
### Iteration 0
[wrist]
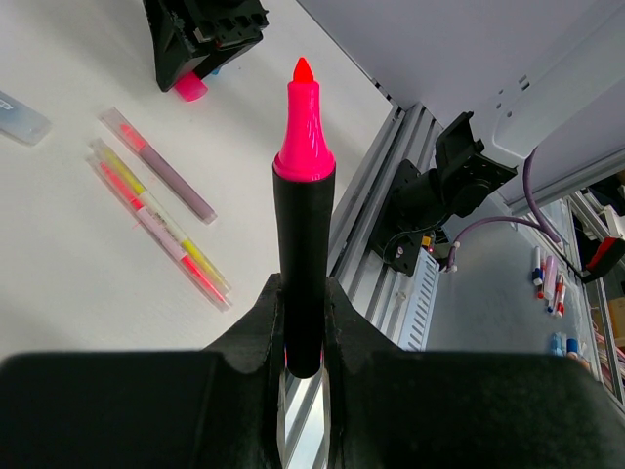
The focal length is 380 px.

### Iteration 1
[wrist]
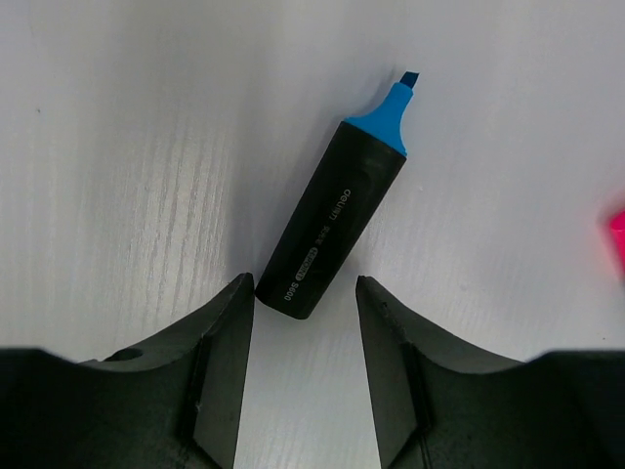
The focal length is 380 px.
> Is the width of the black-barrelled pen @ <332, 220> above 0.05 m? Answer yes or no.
no
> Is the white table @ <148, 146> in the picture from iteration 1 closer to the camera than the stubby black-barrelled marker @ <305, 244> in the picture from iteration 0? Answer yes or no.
no
